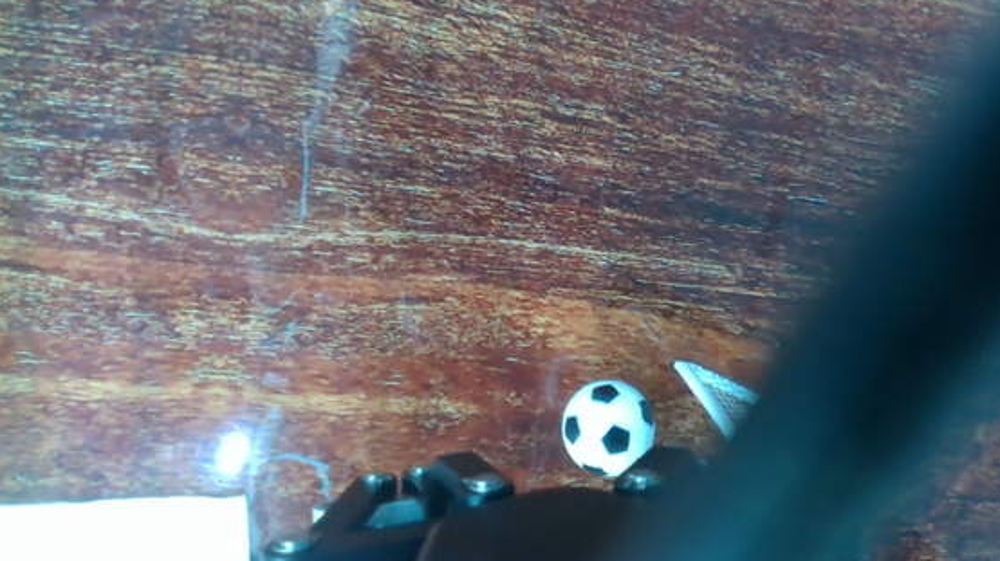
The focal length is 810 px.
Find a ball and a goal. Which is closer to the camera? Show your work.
Ball: at (611, 426), depth ≈ 29.9 cm
Goal: at (721, 395), depth ≈ 34.3 cm
Compare the depths: 29.9 < 34.3
Answer: ball
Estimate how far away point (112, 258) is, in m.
0.275
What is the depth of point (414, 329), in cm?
30.5
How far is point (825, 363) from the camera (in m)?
0.348
